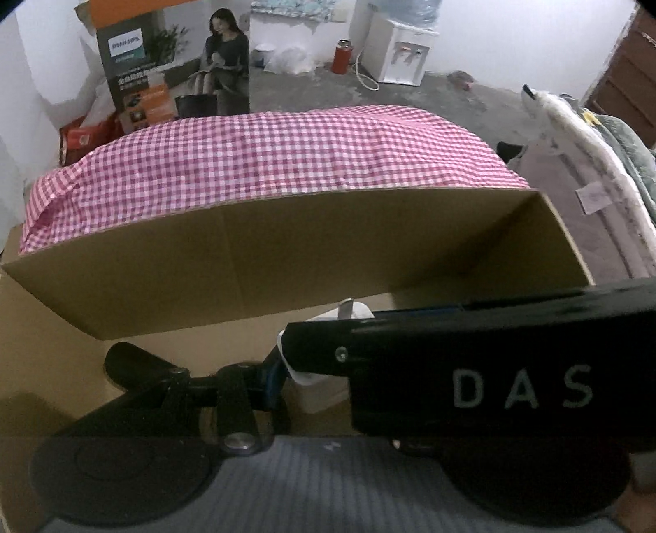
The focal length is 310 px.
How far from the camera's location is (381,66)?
4.203 feet

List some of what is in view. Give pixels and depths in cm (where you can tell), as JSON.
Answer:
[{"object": "tall printed carton", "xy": [172, 69], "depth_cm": 68.8}, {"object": "pink checked cloth", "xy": [267, 155], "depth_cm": 27.9}, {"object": "white water dispenser", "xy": [401, 57]}]

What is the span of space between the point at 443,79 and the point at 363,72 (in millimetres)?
557

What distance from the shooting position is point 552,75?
154.5 cm

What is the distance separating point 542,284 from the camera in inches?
6.56

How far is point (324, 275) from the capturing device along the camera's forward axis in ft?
0.618

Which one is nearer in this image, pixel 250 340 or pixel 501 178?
pixel 250 340

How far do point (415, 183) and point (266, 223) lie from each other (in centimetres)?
21.2

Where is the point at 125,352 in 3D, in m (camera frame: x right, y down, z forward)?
(-0.137, 0.056, 0.170)

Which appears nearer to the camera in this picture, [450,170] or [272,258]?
[272,258]

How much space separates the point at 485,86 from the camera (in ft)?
5.458

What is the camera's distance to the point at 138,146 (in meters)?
0.246

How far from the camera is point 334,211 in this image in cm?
14.3

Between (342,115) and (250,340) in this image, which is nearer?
(250,340)

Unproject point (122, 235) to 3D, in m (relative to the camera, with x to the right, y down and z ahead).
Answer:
(-0.091, -0.015, 0.114)

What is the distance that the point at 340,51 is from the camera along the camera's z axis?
1.252 meters

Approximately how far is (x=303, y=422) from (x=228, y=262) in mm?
109

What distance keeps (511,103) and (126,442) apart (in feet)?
7.738
